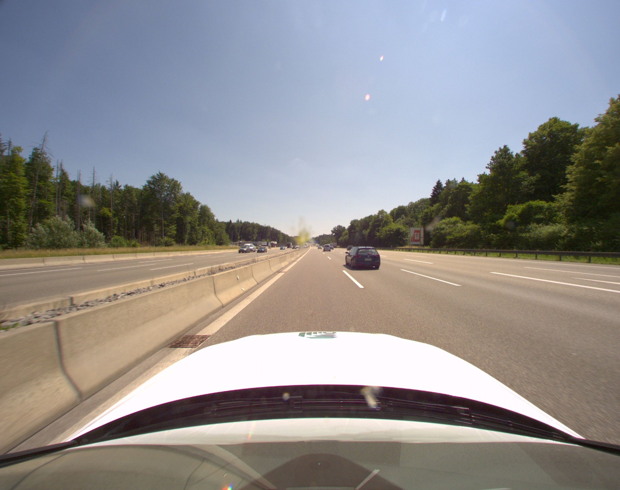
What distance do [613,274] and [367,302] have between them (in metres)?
12.6

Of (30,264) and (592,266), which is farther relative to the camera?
(30,264)

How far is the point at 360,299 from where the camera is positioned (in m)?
6.55

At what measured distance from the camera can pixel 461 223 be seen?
45.4 m

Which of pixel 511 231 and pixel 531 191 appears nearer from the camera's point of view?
pixel 511 231

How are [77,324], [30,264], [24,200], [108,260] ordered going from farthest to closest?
[24,200] → [108,260] → [30,264] → [77,324]

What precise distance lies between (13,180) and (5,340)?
63681mm

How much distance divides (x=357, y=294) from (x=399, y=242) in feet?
228

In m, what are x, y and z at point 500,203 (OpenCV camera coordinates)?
(29.21, -6.31, 36.49)

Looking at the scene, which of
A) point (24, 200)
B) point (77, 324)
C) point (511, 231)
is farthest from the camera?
point (24, 200)

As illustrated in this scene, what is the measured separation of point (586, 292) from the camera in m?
6.95

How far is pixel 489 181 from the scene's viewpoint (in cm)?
4000

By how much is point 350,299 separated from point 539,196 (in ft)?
138

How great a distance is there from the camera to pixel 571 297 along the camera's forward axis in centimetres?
638

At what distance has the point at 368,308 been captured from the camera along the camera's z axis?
563 centimetres

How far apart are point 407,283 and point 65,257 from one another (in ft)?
117

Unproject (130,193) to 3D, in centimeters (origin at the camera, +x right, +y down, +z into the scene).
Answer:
(-6030, -1617, 7596)

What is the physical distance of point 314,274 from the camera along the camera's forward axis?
41.5 ft

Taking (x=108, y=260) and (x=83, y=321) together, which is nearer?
(x=83, y=321)

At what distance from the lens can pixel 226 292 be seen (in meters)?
6.46

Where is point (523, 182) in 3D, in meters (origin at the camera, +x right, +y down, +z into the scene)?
(28.90, -8.33, 32.02)

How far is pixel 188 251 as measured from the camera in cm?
4457

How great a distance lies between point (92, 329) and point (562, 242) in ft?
109
